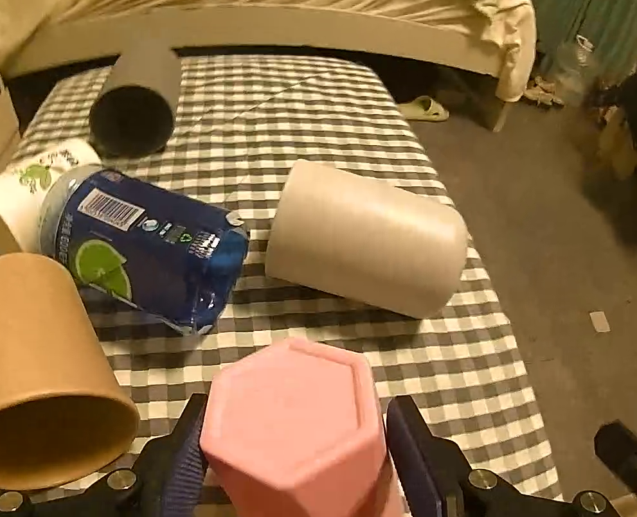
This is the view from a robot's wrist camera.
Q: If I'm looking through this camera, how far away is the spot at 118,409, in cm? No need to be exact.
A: Looks like 15 cm.
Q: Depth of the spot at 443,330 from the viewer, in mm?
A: Estimated at 236 mm.
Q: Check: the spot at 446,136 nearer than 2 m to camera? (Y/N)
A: Y
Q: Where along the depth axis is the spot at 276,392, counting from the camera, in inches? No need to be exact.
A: The spot at 276,392 sits about 4 in away.
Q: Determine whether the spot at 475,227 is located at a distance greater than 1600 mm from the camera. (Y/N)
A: N
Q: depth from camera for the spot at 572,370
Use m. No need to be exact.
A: 0.82 m.
